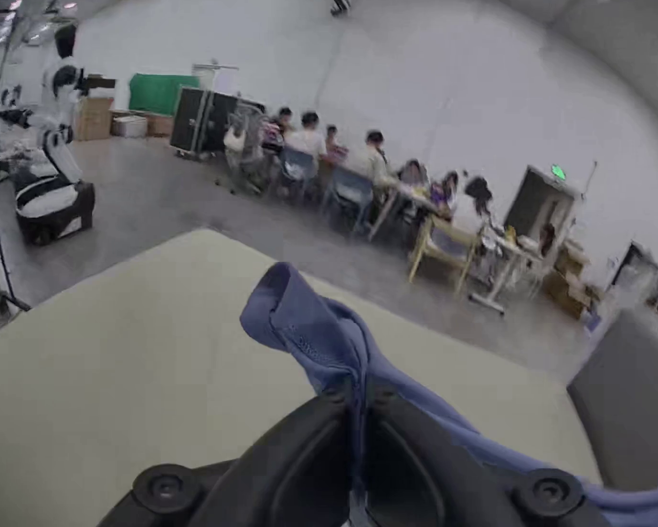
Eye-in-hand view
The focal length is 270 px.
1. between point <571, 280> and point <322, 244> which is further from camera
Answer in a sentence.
Comparing point <322, 244> and point <571, 280>, the more distant object is point <571, 280>.
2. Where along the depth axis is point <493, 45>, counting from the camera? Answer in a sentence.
The depth at point <493, 45> is 359 cm.
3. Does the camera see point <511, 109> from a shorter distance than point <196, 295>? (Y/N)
N.
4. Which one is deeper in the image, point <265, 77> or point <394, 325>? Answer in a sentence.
Between point <265, 77> and point <394, 325>, the one that lies farther from the camera is point <265, 77>.
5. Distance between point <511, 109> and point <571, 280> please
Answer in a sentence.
The vector from point <511, 109> to point <571, 280> has a length of 358 cm.
